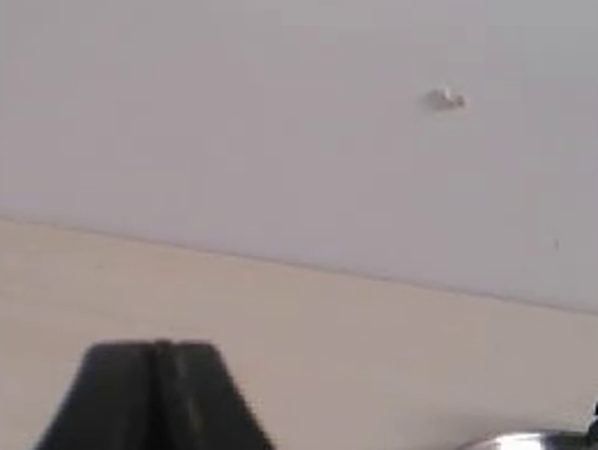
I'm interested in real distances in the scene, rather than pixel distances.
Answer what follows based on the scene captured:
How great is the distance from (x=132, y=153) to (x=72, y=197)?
0.159 feet

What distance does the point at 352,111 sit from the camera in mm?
680

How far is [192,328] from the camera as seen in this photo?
62.8 centimetres

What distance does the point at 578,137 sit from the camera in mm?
697

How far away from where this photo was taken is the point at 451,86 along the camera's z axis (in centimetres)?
67.6

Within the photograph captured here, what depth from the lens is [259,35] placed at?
2.142 ft

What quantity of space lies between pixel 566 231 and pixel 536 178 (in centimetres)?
4.2

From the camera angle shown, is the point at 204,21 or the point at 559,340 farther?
the point at 559,340

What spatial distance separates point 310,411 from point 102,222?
0.200 metres

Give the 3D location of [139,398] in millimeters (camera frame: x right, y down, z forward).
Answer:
(-14, 15, 102)

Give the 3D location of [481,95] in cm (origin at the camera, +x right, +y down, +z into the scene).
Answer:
(10.6, -7.6, 68.1)

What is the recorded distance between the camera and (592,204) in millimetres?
719

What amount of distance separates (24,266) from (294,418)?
0.189 metres

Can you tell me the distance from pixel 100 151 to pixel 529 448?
293 millimetres

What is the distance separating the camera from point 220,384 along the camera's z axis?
106 mm

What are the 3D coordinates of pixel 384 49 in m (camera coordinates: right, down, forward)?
(0.049, -0.102, 0.662)

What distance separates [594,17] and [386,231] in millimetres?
175

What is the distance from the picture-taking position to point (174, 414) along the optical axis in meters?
0.099

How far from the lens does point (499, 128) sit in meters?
0.691

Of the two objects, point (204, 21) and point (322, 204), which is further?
point (322, 204)
